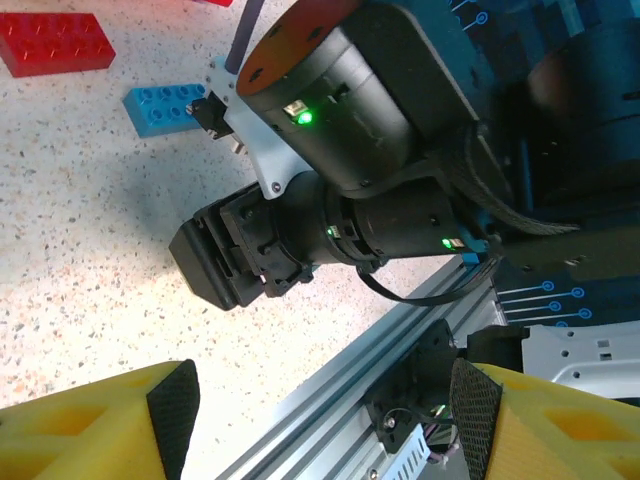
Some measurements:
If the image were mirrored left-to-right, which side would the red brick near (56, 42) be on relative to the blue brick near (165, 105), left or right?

Right

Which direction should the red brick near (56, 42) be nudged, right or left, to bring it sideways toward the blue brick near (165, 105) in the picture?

Right

